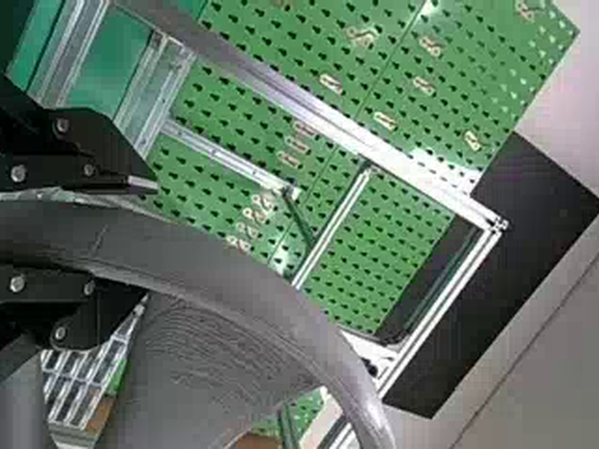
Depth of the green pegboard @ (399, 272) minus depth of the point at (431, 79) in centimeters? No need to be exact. 21 cm
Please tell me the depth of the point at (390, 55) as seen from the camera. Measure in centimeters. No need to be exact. 116 cm
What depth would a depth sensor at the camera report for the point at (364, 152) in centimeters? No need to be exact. 37 cm
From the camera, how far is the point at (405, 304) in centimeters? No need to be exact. 153 cm
